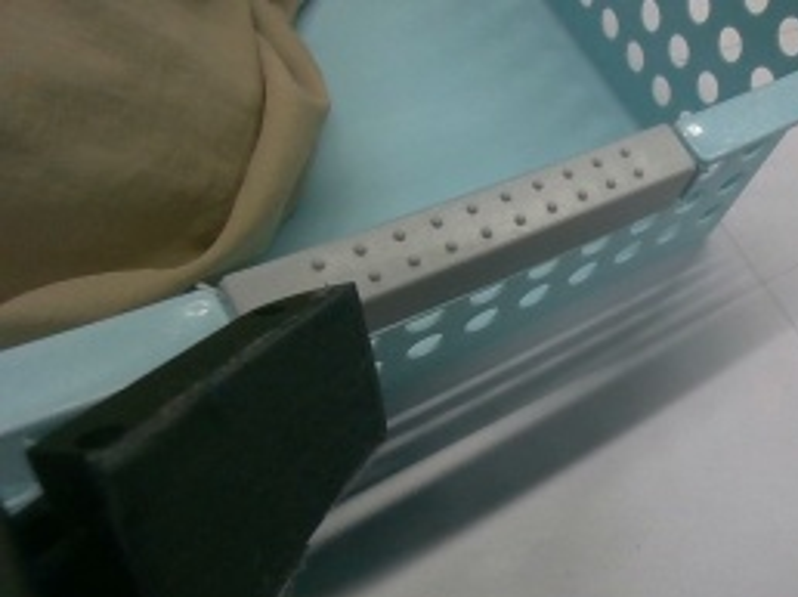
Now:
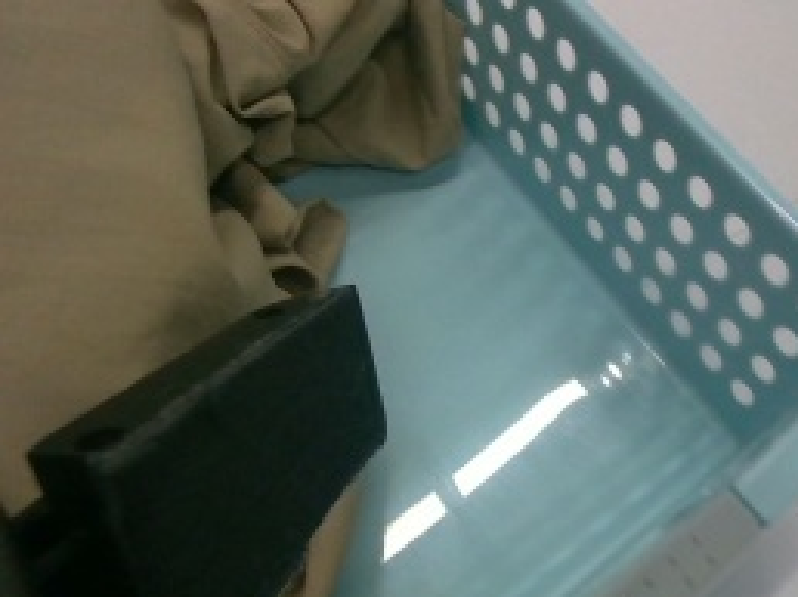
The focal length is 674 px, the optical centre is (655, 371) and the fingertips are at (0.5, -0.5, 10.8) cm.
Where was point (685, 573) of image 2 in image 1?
[605, 175]
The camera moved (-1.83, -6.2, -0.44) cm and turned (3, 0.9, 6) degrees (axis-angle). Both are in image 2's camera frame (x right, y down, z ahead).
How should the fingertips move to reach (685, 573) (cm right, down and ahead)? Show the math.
In image 1: (605, 175)
Lens distortion: small
Corrected for the turn = (605, 175) rotated by (-3, -0.9, -6) degrees = (577, 219)
Shift in y = 219 - 573 = -354 px
Pixels from centre = 219 - 371 = -152 px
Depth = (focal length · move down - pixels from centre · move ahead) / shift = (674 · (-6.2) - (-152) · (-0.44)) / (-354) = (-4178.8 - 66.88) / (-354) = -4245.68 / (-354) = 12.0 cm
Right of the camera = (x - centre x) · depth / focal length = (685 - 655) · 12.0 / 674 = 0.5 cm
Down from the camera = (y - centre y) · depth / focal length = (573 - 371) · 12.0 / 674 = 3.6 cm
Offset = (right, down, depth) - fingertips = (0.5, 3.6, 12.0) - (0.5, -0.5, 10.8) = (0.0, 4.1, 1.2) cm
Between the fingers? no
